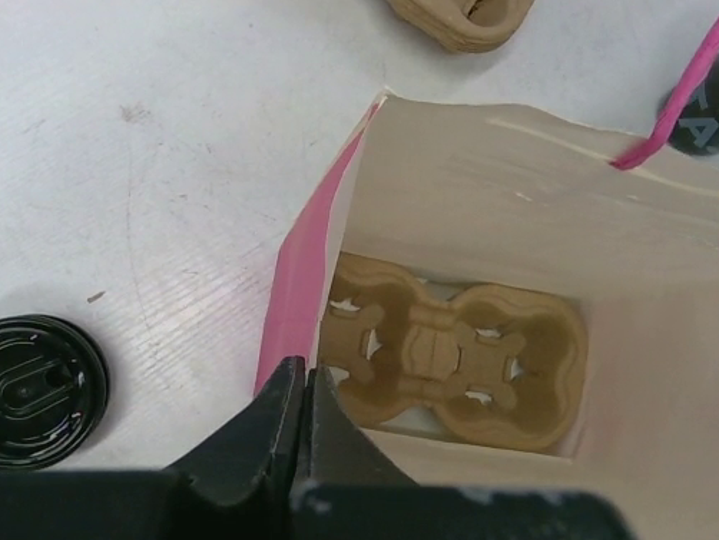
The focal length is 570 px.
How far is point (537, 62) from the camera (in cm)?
44.4
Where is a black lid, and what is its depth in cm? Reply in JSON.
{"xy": [17, 396], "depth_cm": 33.1}
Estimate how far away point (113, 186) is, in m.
0.383
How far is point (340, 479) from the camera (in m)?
0.075
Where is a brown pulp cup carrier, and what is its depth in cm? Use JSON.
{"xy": [510, 345], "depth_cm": 36.8}
